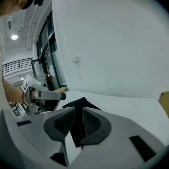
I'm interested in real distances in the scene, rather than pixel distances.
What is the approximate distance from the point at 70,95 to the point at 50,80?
7.454 feet

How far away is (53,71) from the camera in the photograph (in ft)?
6.107

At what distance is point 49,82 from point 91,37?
314.3 cm

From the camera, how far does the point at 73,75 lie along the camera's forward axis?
2.763ft

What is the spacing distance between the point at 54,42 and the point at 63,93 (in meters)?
2.316

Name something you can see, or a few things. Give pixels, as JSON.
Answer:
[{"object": "bag", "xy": [82, 102]}]

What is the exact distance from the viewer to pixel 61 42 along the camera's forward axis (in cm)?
70.8

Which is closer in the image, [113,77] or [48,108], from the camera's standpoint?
[48,108]

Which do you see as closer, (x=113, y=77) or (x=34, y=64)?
(x=113, y=77)

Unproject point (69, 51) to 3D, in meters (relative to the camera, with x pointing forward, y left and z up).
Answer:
(0.707, 0.238, 0.538)

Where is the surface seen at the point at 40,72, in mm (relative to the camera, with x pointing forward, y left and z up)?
(2443, 2739, 737)

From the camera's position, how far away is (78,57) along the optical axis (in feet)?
2.186

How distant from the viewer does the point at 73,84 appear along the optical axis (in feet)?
3.002

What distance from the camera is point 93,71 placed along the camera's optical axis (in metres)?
0.619

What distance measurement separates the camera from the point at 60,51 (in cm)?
79.2

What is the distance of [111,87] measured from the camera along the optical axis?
1.847 ft

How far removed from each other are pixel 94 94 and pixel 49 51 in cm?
223.9

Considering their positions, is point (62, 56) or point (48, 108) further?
point (62, 56)
